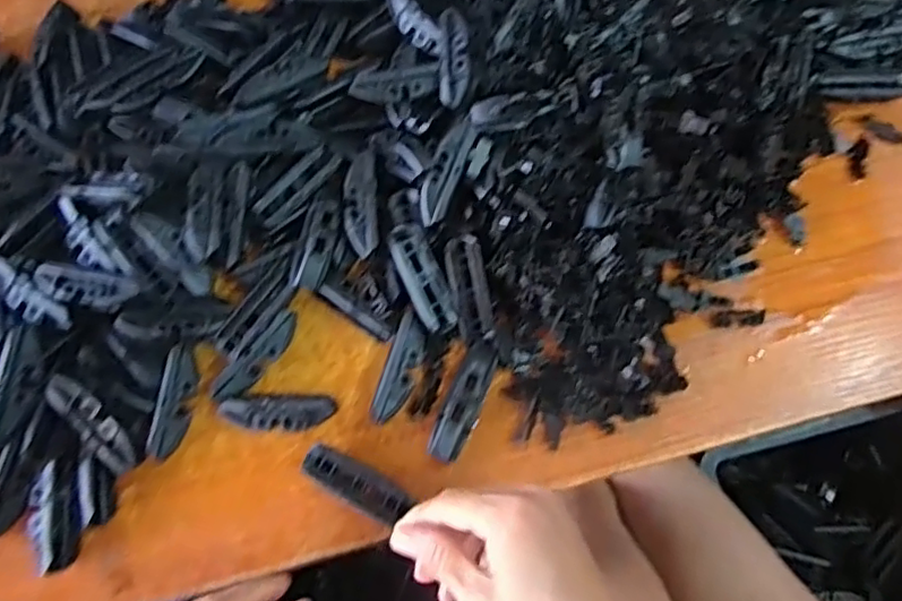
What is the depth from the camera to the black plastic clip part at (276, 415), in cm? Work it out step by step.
Edge pixels: (217, 411), (336, 411)
Real span parallel to the image plane ≈ 7.5 cm
Span in the image = 336 − 217 = 119 px
Focal length ≈ 650 px
Depth = focal length × real span ÷ span in the image = 650 × 7.5 ÷ 119 = 41.0 cm
